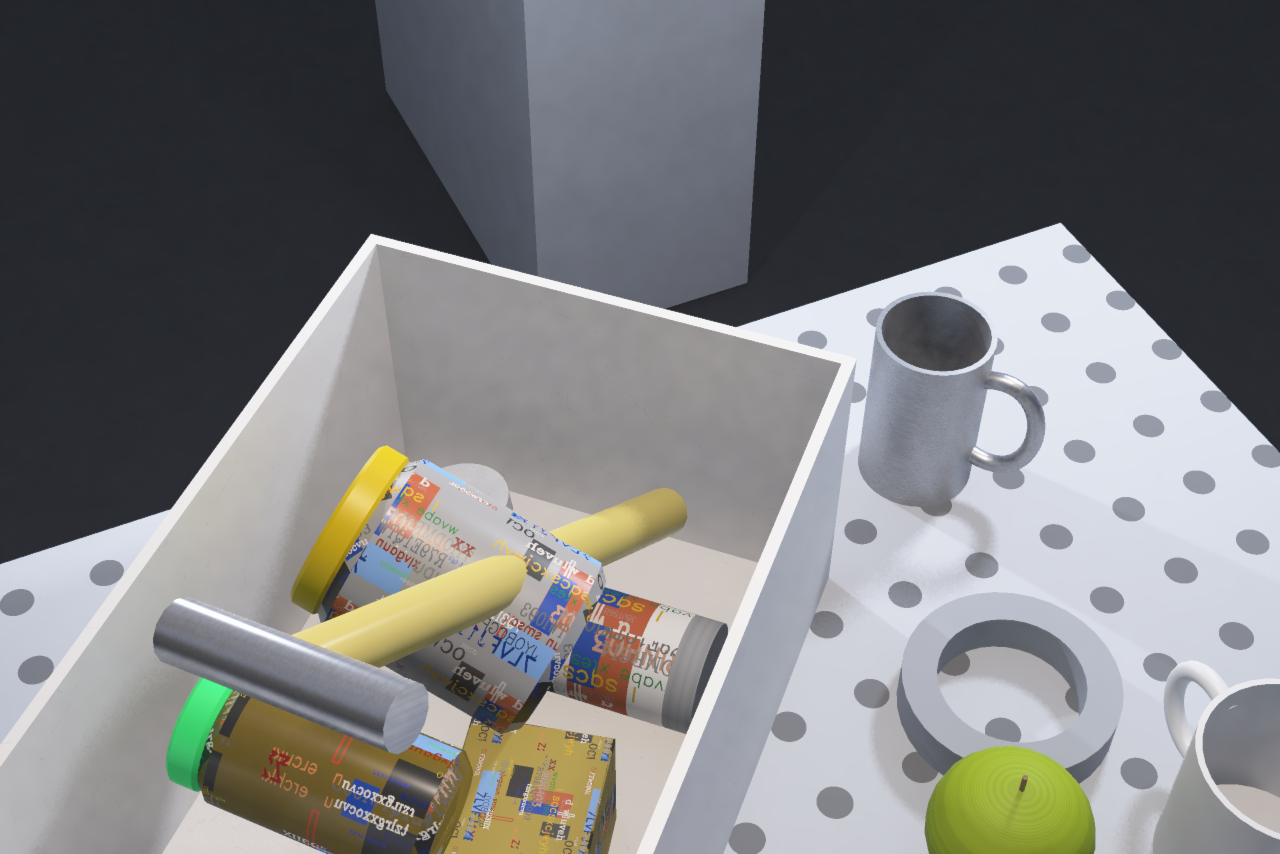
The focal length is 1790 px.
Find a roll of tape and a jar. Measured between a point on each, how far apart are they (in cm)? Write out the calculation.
Roll of tape: at (1025, 634), depth ≈ 94.2 cm
Jar: at (316, 777), depth ≈ 73.7 cm
Offset in the image plane ≈ 33.9 cm
Depth offset = 94.2 - 73.7 = 20.5 cm
Straight-line distance = sqrt(offset in the image plane^2 + depth offset^2) = sqrt(33.9^2 + 20.5^2) = 39.6 cm
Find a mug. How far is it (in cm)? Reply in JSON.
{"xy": [1231, 762], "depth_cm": 87.7}
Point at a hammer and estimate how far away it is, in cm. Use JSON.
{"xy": [384, 632], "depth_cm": 69.5}
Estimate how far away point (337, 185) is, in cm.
256.2
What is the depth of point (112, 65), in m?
2.760
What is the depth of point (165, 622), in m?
0.676
